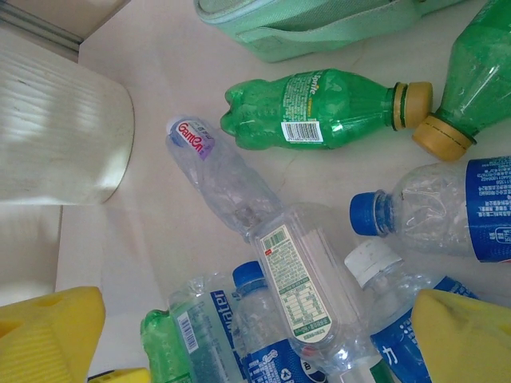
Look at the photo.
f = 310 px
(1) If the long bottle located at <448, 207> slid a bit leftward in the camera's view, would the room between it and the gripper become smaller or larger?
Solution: Smaller
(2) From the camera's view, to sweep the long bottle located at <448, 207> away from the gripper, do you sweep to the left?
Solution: No
